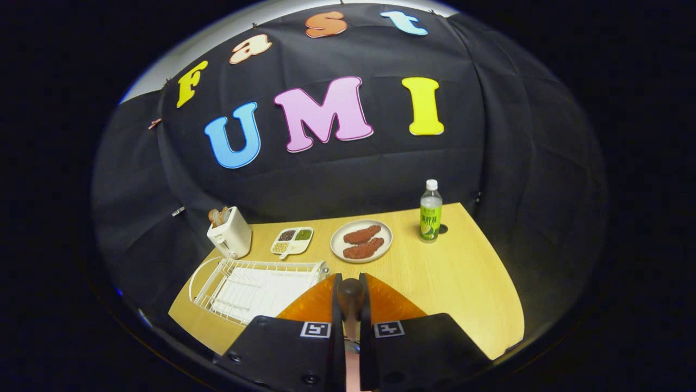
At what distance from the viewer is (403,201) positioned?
2.558 feet

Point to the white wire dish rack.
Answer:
(255, 286)

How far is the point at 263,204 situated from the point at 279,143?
35.3cm

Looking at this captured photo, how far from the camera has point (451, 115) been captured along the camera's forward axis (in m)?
0.578

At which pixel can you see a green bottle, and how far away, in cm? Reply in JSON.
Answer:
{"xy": [430, 212], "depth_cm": 43.5}

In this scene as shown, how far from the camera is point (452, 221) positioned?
0.550 metres

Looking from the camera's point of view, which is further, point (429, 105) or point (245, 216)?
point (245, 216)

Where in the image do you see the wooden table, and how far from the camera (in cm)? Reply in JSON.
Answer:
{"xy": [462, 283], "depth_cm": 33.7}

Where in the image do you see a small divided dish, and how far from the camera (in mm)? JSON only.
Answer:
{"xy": [292, 240], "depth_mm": 621}

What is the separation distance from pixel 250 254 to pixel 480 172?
1.134m

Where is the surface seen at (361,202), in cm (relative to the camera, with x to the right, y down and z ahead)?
(4.3, -0.5, 78.2)

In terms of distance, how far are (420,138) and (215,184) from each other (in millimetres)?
1021

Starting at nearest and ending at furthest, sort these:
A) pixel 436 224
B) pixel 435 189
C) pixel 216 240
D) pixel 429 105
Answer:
1. pixel 435 189
2. pixel 436 224
3. pixel 216 240
4. pixel 429 105

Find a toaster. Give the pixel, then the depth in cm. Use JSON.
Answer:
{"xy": [230, 232], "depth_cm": 53.2}

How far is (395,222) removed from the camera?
0.617 m

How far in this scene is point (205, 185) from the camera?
738 millimetres

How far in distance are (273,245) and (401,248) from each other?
461 millimetres

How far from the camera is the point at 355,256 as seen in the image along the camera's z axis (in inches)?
19.57

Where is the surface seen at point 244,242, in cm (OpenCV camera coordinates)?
(-42.2, 17.7, 59.5)

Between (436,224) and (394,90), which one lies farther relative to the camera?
(394,90)

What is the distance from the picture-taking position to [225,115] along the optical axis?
1.824 ft

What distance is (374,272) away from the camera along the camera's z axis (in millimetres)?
450

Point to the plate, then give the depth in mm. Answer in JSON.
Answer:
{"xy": [339, 242], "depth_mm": 578}
